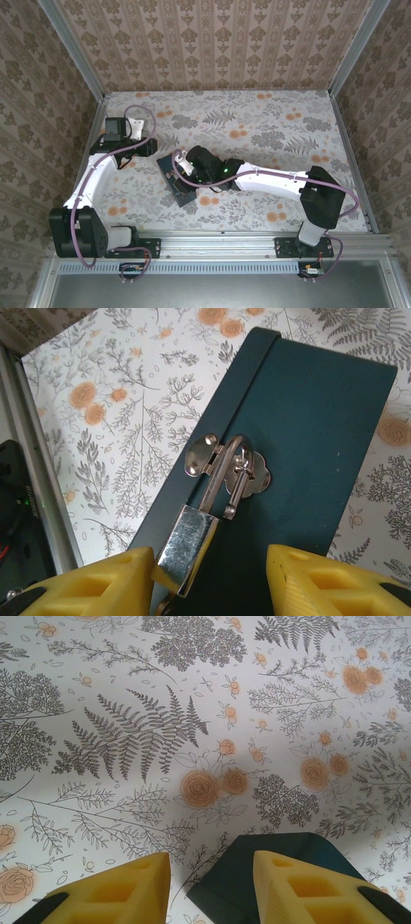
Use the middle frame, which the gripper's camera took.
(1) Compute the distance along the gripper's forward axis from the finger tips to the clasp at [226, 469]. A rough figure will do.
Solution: The clasp at [226, 469] is 2 centimeters ahead.
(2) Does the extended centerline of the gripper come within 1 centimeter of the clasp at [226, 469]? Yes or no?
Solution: no
